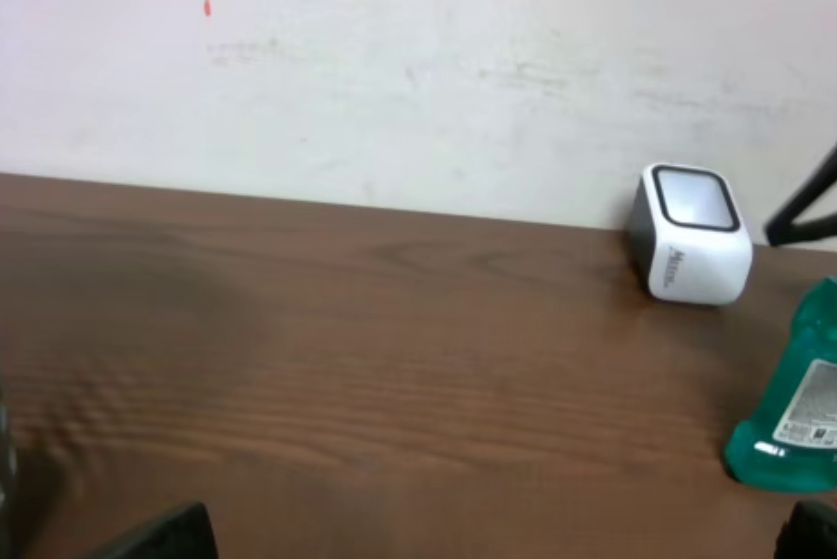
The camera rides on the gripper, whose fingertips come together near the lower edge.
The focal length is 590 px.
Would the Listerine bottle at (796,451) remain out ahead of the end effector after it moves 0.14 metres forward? Yes
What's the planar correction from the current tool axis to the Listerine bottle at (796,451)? 0.170 metres right / 0.133 metres down
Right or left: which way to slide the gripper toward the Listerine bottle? Right
